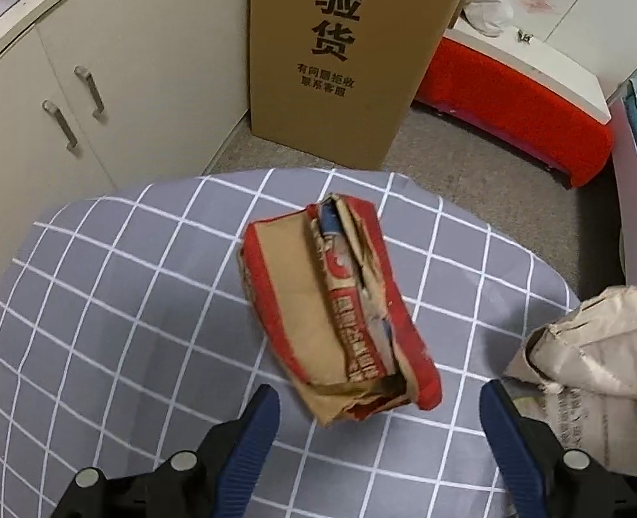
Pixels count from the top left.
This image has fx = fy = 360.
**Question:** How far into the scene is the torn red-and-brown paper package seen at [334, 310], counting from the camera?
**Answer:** ~15.7 cm

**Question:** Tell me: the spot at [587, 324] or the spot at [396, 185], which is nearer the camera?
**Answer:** the spot at [587, 324]

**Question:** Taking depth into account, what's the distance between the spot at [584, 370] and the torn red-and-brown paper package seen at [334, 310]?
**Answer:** ~13.3 cm

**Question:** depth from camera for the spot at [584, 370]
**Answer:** ~13.9 cm

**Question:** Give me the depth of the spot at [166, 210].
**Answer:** ~21.5 cm

